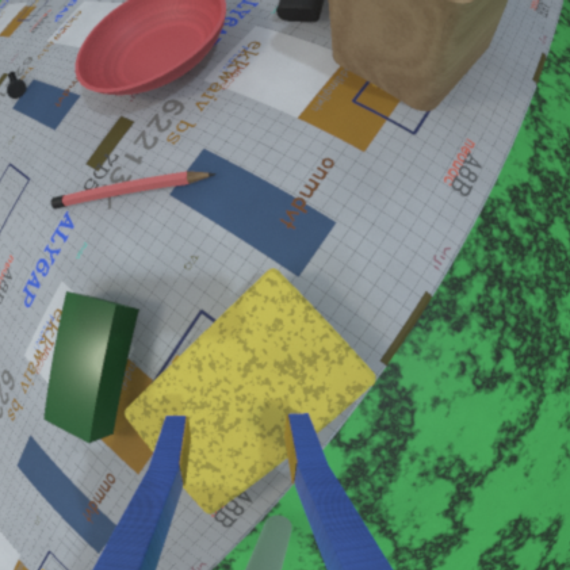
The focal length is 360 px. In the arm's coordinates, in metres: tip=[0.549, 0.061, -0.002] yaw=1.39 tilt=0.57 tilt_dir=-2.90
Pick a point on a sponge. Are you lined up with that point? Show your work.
Sponge: at (251, 387)
Where the gripper would land: (251, 414)
Gap right in the picture ≈ 0.000 m
Gap up in the picture ≈ 0.012 m
Picture right, in the arm's axes = (cos(yaw), sin(yaw)) = (cos(1.39), sin(1.39)) = (0.180, 0.984)
Picture up, in the arm's axes = (-sin(yaw), cos(yaw)) = (-0.984, 0.180)
Move = gap right × picture right + gap up × picture up = 0.000 × (0.180, 0.984) + 0.012 × (-0.984, 0.180) = (-0.012, 0.002) m
Goal = tip + move = (0.549, 0.061) + (-0.012, 0.002) = (0.537, 0.063) m
Distance to move = √((-0.012)² + 0.002²) = 0.012 m
Lined up (within 0.02 m)? 0.012 < 0.02, so yes
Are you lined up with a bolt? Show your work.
Bolt: at (15, 87)
Where the gripper would land: (251, 414)
Gap right in the picture ≈ -0.213 m
Gap up in the picture ≈ 0.260 m
Picture right, in the arm's axes = (cos(yaw), sin(yaw)) = (cos(1.39), sin(1.39)) = (0.180, 0.984)
Picture up, in the arm's axes = (-sin(yaw), cos(yaw)) = (-0.984, 0.180)
Move = gap right × picture right + gap up × picture up = -0.213 × (0.180, 0.984) + 0.260 × (-0.984, 0.180) = (-0.294, -0.163) m
Goal = tip + move = (0.549, 0.061) + (-0.294, -0.163) = (0.255, -0.102) m
Distance to move = √((-0.294)² + (-0.163)²) = 0.336 m
Lined up (within 0.02 m)? 0.336 ≥ 0.02, so no
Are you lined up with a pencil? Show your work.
Pencil: at (129, 187)
Where the gripper would land: (251, 414)
Gap right in the picture ≈ -0.074 m
Gap up in the picture ≈ 0.123 m
Picture right, in the arm's axes = (cos(yaw), sin(yaw)) = (cos(1.39), sin(1.39)) = (0.180, 0.984)
Picture up, in the arm's axes = (-sin(yaw), cos(yaw)) = (-0.984, 0.180)
Move = gap right × picture right + gap up × picture up = -0.074 × (0.180, 0.984) + 0.123 × (-0.984, 0.180) = (-0.134, -0.051) m
Goal = tip + move = (0.549, 0.061) + (-0.134, -0.051) = (0.415, 0.010) m
Distance to move = √((-0.134)² + (-0.051)²) = 0.143 m
Lined up (within 0.02 m)? 0.143 ≥ 0.02, so no
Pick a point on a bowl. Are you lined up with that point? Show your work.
Bowl: at (148, 44)
Where the gripper would land: (251, 414)
Gap right in the picture ≈ -0.078 m
Gap up in the picture ≈ 0.252 m
Picture right, in the arm's axes = (cos(yaw), sin(yaw)) = (cos(1.39), sin(1.39)) = (0.180, 0.984)
Picture up, in the arm's axes = (-sin(yaw), cos(yaw)) = (-0.984, 0.180)
Move = gap right × picture right + gap up × picture up = -0.078 × (0.180, 0.984) + 0.252 × (-0.984, 0.180) = (-0.262, -0.031) m
Goal = tip + move = (0.549, 0.061) + (-0.262, -0.031) = (0.287, 0.030) m
Distance to move = √((-0.262)² + (-0.031)²) = 0.264 m
Lined up (within 0.02 m)? 0.264 ≥ 0.02, so no
